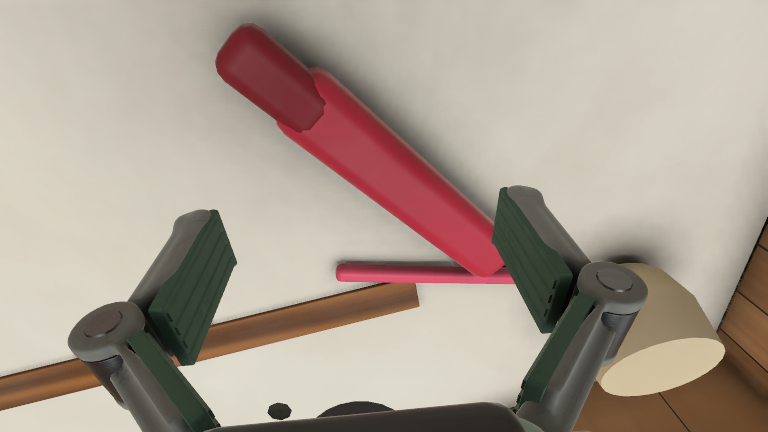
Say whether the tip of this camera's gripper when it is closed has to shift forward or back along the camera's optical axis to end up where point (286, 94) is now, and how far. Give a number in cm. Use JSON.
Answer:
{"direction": "forward", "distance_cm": 1.9}

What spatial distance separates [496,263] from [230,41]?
0.186m

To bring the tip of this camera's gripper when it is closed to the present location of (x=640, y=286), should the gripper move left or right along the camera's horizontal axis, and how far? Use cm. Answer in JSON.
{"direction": "right", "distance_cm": 6.9}

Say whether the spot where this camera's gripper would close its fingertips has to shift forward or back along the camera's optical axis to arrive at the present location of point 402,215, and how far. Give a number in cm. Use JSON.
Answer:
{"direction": "forward", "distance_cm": 6.7}

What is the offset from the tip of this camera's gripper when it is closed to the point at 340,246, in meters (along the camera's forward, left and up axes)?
(0.106, 0.021, -0.017)

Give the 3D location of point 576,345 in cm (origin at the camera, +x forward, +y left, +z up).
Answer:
(7.9, -4.0, -2.7)

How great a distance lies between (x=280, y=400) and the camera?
332 mm

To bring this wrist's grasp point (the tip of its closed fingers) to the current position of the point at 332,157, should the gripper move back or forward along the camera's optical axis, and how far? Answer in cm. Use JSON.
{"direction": "forward", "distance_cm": 4.0}

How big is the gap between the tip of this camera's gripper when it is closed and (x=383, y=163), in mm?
55

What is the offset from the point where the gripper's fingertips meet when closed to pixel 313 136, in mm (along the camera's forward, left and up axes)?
(32, 24, 39)

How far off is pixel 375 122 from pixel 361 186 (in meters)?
0.033

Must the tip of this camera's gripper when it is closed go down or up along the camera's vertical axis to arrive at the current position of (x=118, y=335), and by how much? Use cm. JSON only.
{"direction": "down", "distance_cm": 2.4}

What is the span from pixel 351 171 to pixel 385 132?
2.5 centimetres

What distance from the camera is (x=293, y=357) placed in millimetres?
300

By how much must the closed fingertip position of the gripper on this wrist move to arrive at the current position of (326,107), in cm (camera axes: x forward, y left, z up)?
(2.6, 1.7, 5.0)

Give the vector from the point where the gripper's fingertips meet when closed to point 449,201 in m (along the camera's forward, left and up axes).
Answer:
(0.067, -0.043, 0.011)

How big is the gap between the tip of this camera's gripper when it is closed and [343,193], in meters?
0.087

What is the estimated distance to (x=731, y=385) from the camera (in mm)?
371

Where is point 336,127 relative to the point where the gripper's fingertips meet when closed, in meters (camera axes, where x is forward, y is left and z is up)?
(0.032, 0.014, 0.043)

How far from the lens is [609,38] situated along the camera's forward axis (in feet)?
0.631
